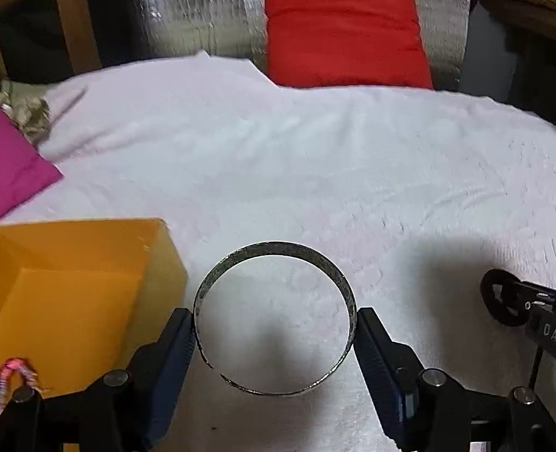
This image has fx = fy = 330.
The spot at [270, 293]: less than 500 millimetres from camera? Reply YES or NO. YES.
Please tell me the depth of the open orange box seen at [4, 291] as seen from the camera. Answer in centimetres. 23.3 centimetres.
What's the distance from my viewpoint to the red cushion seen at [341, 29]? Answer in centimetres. 67.0 centimetres.
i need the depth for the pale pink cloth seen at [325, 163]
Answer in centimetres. 37.0 centimetres.
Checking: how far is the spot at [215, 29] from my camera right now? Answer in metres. 0.836 metres.
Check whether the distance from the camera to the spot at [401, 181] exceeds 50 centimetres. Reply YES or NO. NO.
